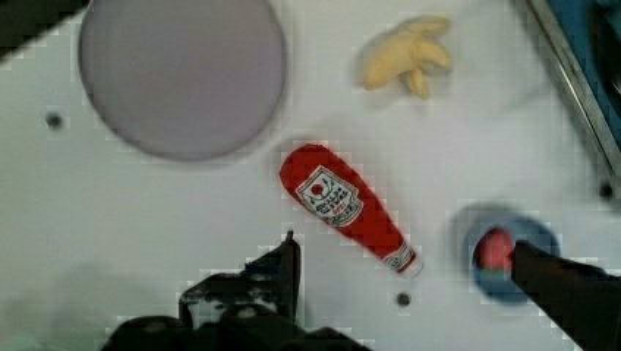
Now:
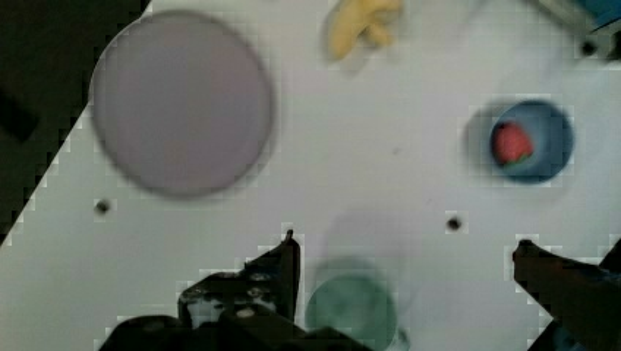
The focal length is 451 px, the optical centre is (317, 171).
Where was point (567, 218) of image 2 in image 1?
hidden
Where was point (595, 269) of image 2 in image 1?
on the gripper
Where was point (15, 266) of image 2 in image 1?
out of view
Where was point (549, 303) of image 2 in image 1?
on the gripper
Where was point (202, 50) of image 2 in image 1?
out of view
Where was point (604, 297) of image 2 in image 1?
on the gripper
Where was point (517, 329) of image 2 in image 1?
out of view
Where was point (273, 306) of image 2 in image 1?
on the gripper
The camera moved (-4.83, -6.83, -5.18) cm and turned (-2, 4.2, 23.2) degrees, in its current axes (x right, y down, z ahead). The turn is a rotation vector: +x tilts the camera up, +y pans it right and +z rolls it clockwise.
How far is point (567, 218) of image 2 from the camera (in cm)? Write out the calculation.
Same point in image 1: hidden, so can't triangulate
Depth by eye ≈ 62.0 cm
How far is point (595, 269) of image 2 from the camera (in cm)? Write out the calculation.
Same point in image 1: it moves with the camera, so can't triangulate
Depth by eye ≈ 13.1 cm
